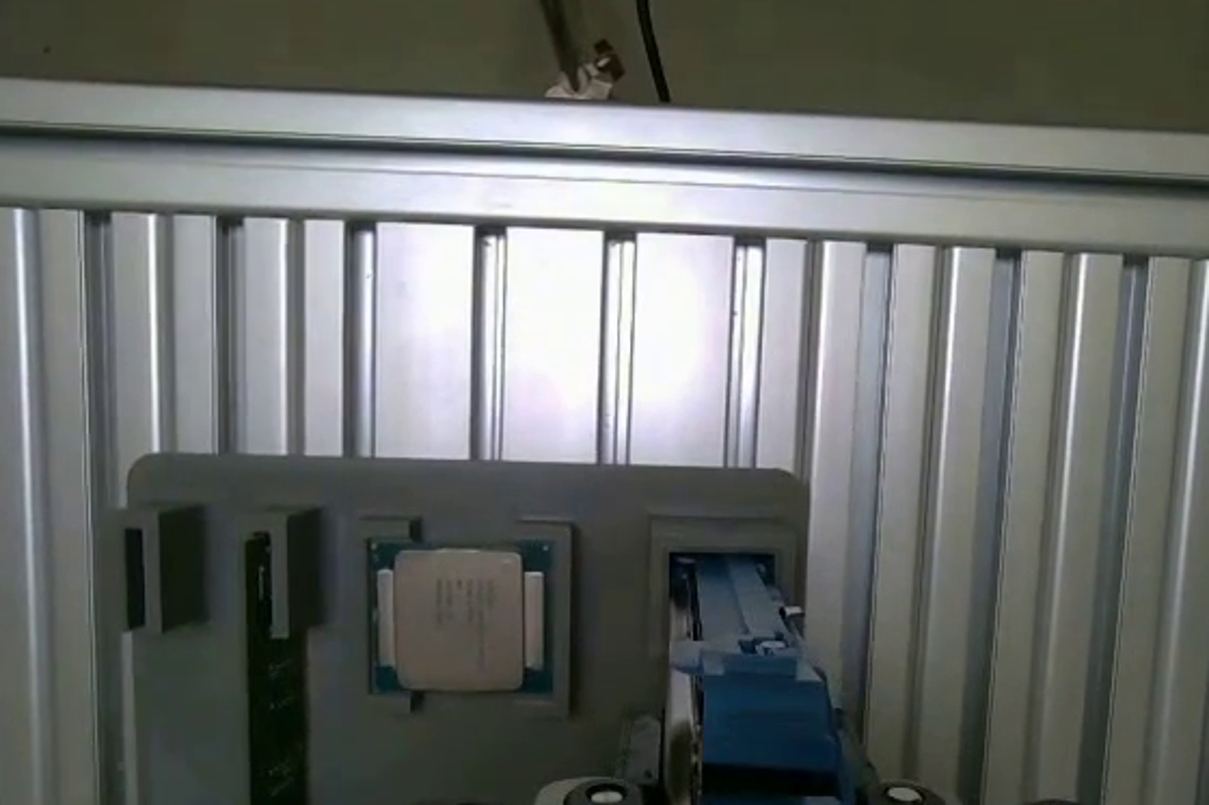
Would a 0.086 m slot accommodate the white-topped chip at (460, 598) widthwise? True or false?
True.
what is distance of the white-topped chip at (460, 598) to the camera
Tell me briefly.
The depth of the white-topped chip at (460, 598) is 24.5 cm.
